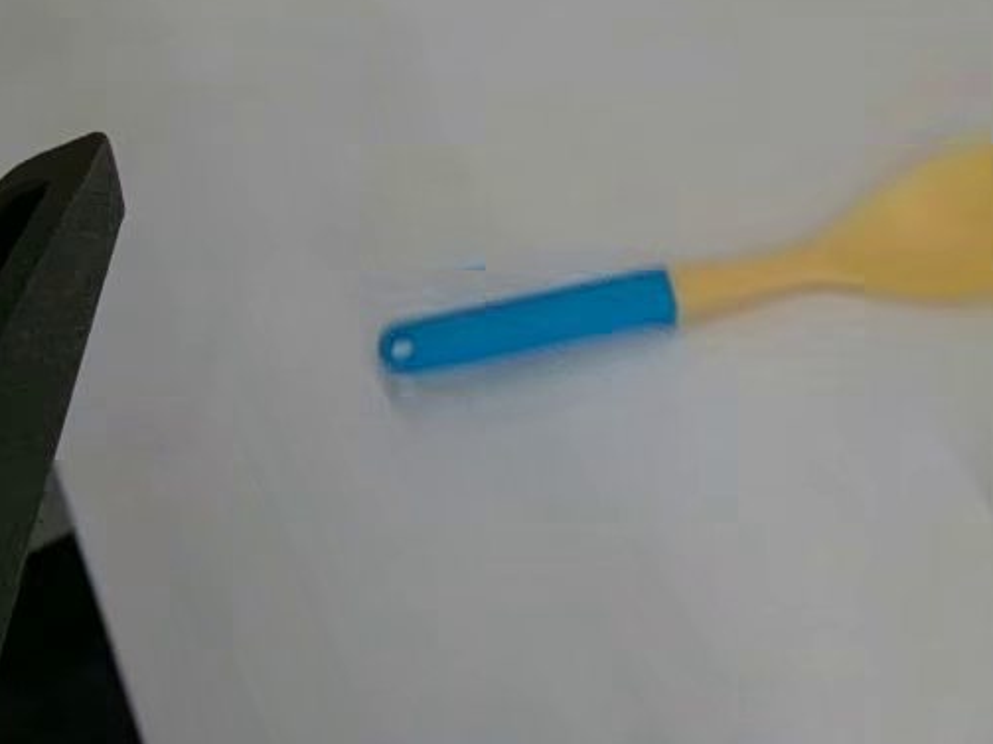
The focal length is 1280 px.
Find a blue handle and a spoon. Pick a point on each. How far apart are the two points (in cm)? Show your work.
Blue handle: at (620, 304), depth: about 35.2 cm
Spoon: at (954, 235), depth: about 36.7 cm
Offset in the image plane: about 9.9 cm
Depth offset = 36.7 - 35.2 = 1.5 cm
Straight-line distance = sqrt(offset in the image plane^2 + depth offset^2) = sqrt(9.9^2 + 1.5^2) = 10.0 cm
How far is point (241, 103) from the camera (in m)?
0.409
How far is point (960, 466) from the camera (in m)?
0.343
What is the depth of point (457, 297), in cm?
37.3
